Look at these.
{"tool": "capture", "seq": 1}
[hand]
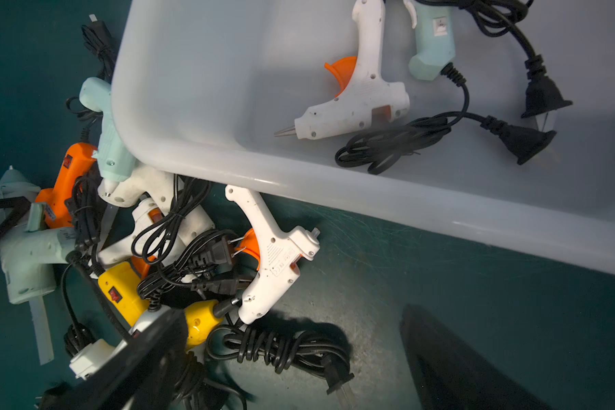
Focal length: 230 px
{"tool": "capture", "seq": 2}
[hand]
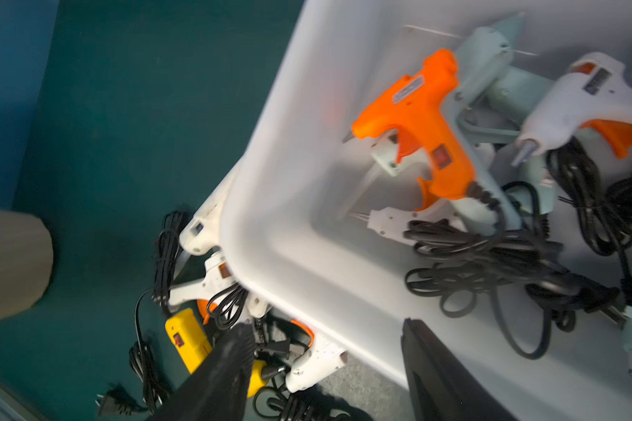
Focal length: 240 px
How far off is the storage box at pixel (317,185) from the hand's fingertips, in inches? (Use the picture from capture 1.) Approximately 2.4 inches.
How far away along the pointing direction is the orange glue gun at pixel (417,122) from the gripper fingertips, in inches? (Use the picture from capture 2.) Approximately 5.2 inches.
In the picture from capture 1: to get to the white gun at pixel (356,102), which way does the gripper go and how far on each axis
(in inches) Right 2.2 inches, up 2.6 inches, forward 6.5 inches.
